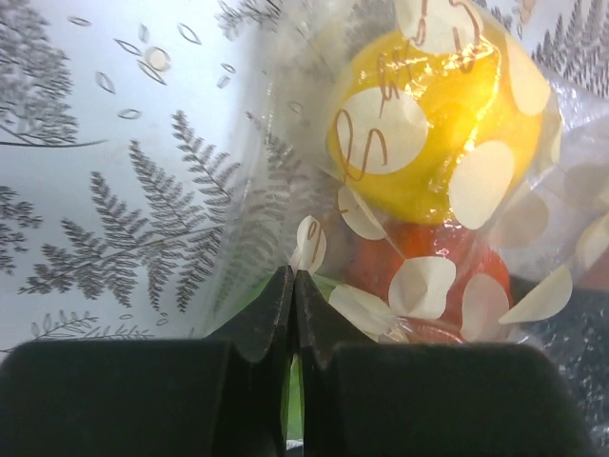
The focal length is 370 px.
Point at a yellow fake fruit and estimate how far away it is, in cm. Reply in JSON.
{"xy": [432, 135], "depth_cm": 12.5}
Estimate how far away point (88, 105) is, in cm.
12.4
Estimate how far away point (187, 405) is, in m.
0.030
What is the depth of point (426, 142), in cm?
12.6
